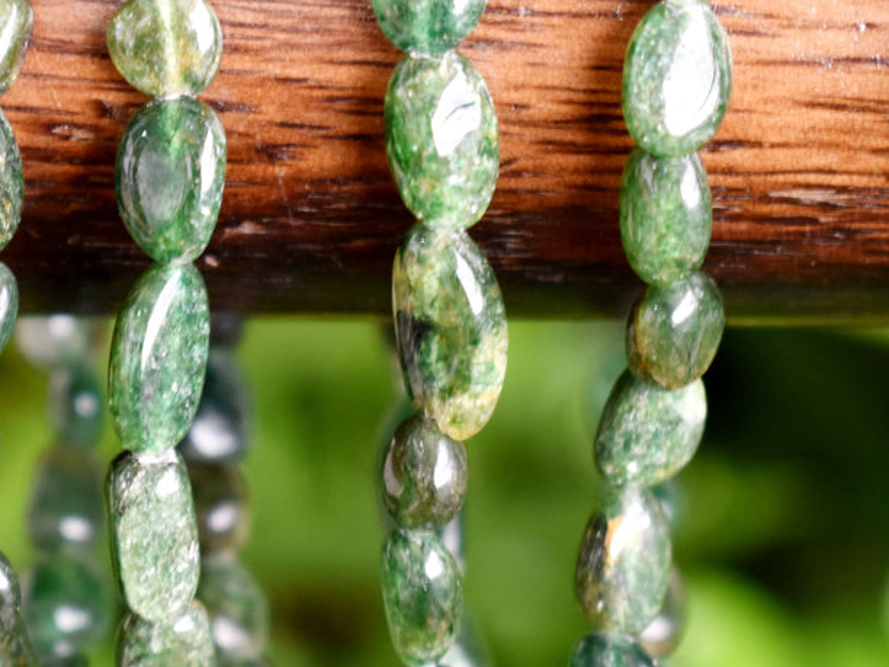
How wide does the green bead at (449, 327) measure in centimeters? Just the number.
0.7

How long is the green bead at (449, 327) physically in centimeters? Just the number.
1.4

